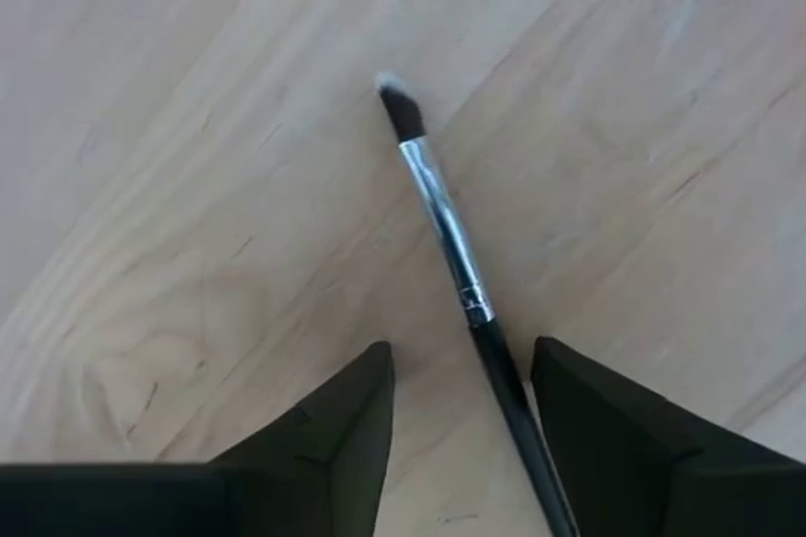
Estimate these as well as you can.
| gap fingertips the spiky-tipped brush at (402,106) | 5.6 cm |
